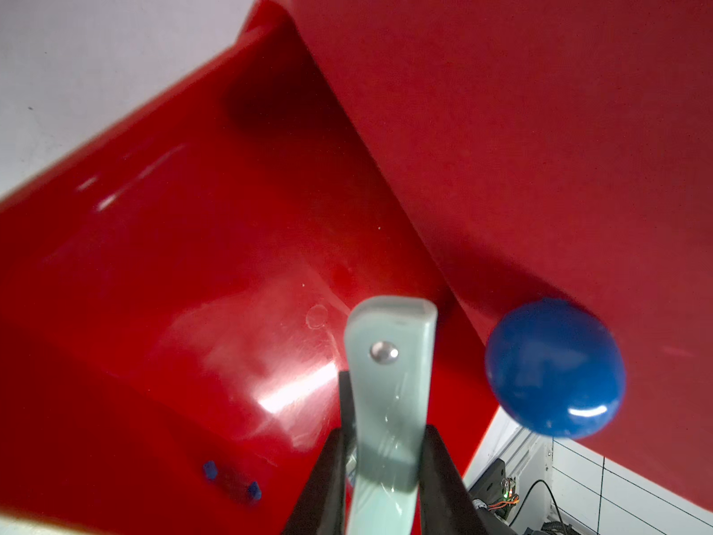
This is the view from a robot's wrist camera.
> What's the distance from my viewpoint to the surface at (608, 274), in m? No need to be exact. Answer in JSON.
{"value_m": 0.06}
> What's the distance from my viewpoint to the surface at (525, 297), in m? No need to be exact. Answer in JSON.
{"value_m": 0.08}
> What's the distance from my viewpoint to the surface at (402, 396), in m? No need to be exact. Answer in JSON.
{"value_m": 0.08}
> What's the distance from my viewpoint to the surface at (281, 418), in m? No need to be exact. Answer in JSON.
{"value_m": 0.19}
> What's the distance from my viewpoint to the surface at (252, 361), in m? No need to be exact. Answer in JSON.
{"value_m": 0.18}
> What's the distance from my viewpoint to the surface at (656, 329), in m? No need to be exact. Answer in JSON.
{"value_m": 0.06}
